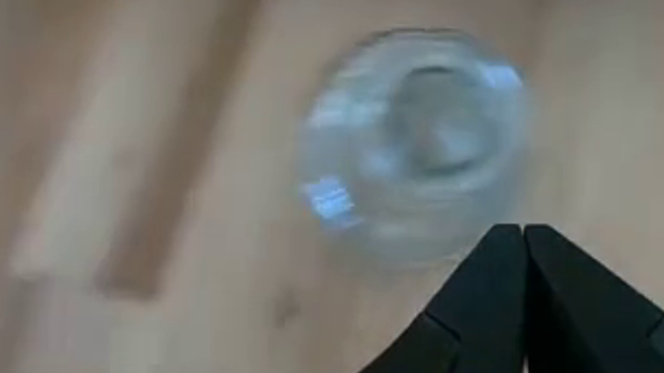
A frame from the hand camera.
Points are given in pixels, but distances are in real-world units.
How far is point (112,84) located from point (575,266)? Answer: 20 centimetres
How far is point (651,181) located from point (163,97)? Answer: 18 centimetres
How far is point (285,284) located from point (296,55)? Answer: 8 centimetres
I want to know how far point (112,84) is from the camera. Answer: 25 centimetres
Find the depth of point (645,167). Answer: 26 centimetres
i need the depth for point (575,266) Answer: 9 centimetres
